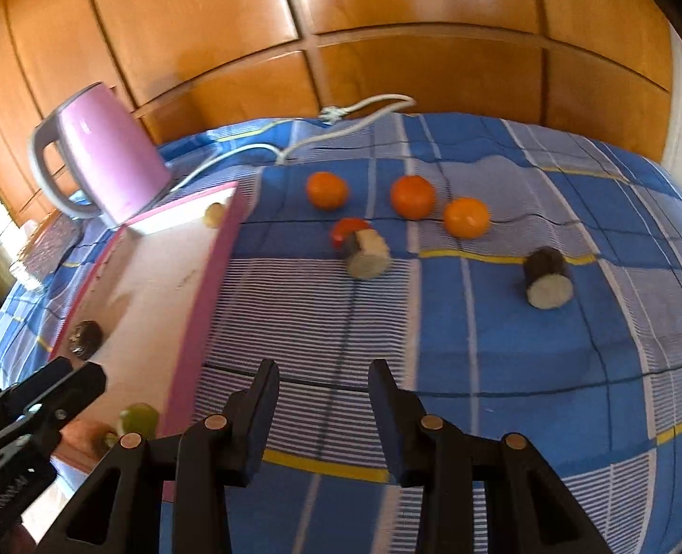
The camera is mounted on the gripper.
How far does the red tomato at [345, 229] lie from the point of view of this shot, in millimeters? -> 218
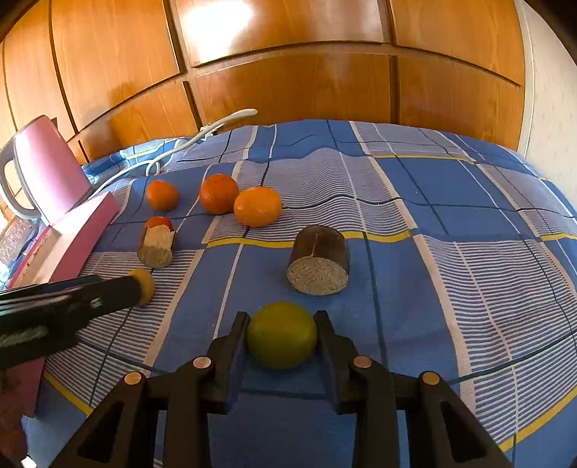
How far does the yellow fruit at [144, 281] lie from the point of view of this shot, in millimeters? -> 141
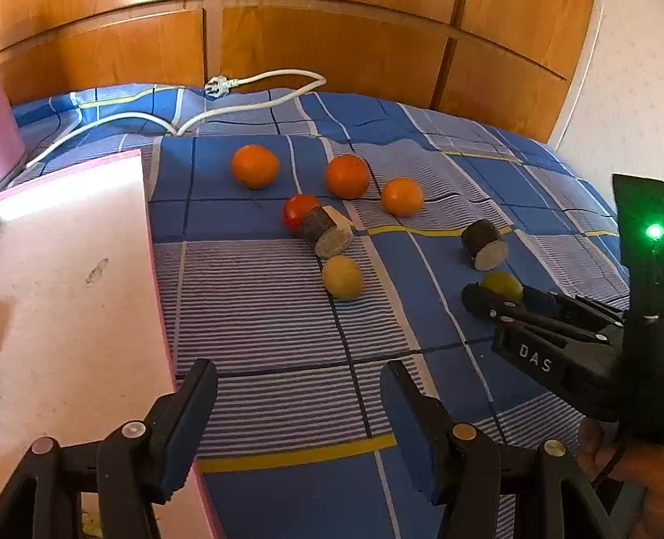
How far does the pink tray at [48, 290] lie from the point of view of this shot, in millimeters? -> 158
